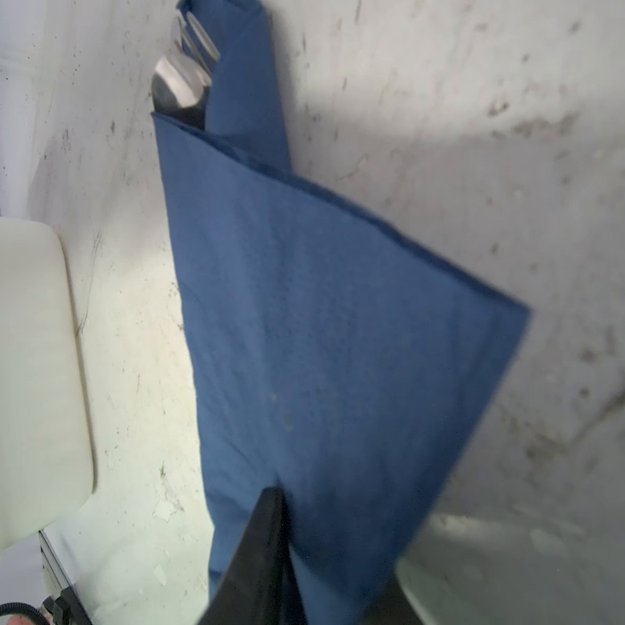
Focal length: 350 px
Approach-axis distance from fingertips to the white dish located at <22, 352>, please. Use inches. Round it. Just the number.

6

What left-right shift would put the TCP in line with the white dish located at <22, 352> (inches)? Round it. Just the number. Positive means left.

+8

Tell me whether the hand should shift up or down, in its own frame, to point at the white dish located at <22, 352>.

down

